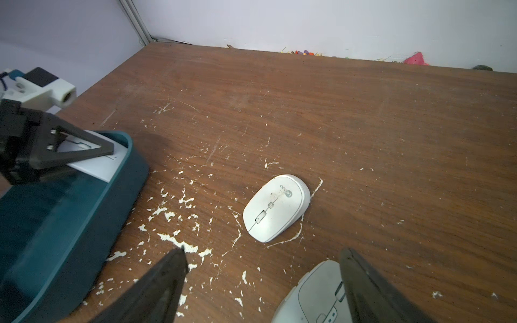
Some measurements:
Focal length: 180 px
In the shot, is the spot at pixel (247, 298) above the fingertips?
No.
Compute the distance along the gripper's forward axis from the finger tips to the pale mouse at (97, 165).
15.7 centimetres.
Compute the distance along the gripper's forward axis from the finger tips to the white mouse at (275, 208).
12.2 centimetres.
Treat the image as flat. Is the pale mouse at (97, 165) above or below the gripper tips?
Above.
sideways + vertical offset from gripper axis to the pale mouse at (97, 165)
22.5 centimetres to the left, then 3.2 centimetres down.
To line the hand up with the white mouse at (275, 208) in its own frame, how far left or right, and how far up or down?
2.1 centimetres to the right, then 7.1 centimetres down.
